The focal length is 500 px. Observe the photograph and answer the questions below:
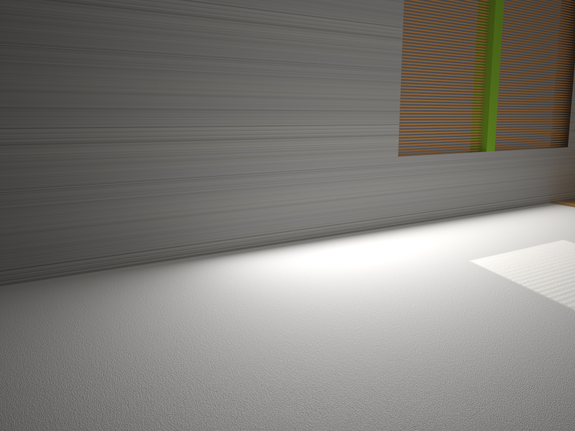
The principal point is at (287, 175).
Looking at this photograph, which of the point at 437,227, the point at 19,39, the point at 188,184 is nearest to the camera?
the point at 19,39

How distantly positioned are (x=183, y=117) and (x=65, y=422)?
219cm

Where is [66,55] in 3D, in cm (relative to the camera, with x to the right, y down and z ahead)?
(-137, -75, 308)

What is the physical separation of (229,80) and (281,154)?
721 mm

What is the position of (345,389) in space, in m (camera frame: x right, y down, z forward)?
(0.23, 0.84, 1.95)

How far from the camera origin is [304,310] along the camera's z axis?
271cm

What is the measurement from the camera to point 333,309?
273 cm

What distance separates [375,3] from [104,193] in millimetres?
2731

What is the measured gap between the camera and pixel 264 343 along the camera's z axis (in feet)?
7.66

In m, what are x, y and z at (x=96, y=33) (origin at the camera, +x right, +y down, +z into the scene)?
(-1.22, -0.90, 3.16)

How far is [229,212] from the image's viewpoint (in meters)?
3.79

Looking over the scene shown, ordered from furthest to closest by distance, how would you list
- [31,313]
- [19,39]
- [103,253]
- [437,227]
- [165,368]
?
[437,227]
[103,253]
[19,39]
[31,313]
[165,368]

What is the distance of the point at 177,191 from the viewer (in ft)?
11.7

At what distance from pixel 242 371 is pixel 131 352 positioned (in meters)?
0.53

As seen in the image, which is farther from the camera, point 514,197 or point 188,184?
point 514,197

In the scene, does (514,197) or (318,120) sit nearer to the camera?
(318,120)

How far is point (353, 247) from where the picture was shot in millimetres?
3983

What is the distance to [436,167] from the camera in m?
4.91

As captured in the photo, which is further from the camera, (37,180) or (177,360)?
(37,180)

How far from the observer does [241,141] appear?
12.4 feet

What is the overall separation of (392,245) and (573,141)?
3.52 metres

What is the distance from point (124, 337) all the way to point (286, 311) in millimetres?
836

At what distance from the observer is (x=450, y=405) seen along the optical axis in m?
1.85
